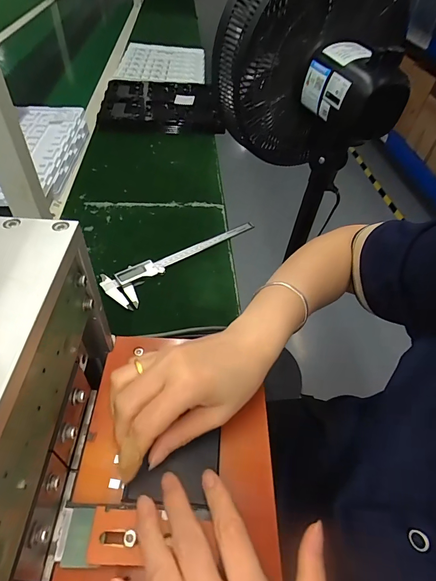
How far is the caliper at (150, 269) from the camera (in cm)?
55.5
